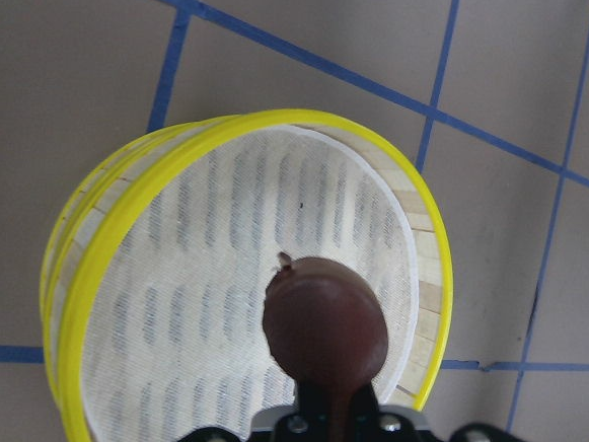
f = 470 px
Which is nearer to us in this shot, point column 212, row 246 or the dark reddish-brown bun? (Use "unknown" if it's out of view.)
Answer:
The dark reddish-brown bun.
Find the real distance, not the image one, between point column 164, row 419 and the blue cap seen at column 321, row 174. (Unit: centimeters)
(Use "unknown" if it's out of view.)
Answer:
unknown
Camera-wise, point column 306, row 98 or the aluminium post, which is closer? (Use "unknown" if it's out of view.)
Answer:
unknown
